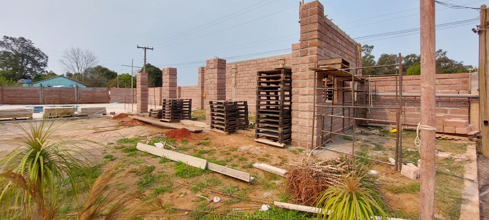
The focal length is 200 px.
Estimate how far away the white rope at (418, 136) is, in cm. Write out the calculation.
Opposite edges: (425, 125), (419, 147)
Actual size ≈ 21.2 cm
Size in pixels = √((425 - 419)² + (147 - 125)²) = 23 px
Depth = focal length × actual size / size in pixels = 200 × 21.2 / 23 = 184.3 cm
